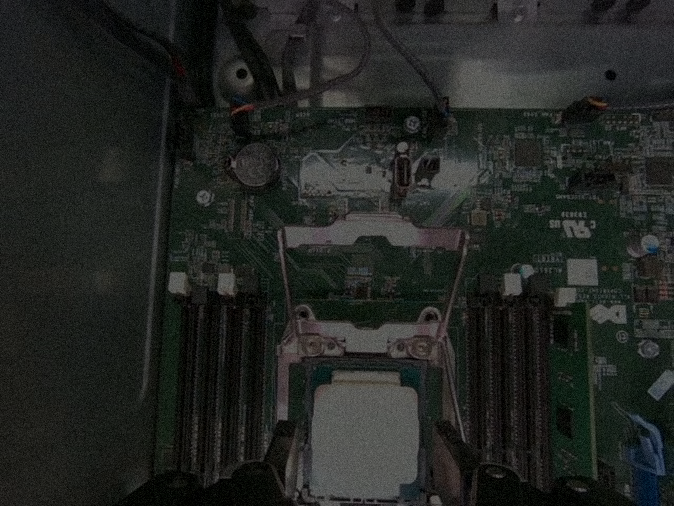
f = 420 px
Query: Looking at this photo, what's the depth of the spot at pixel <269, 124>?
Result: ~19.4 cm
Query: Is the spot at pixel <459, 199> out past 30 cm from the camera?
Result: no
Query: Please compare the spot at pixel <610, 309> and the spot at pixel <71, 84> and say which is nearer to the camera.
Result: the spot at pixel <71, 84>
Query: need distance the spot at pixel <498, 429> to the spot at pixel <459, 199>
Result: ~9.9 cm
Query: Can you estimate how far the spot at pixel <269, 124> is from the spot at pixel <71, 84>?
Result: ~8.4 cm
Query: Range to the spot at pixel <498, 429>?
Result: ~17.2 cm
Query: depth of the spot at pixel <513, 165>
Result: ~18.7 cm
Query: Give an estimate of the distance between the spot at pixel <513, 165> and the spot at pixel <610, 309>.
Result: ~7.5 cm
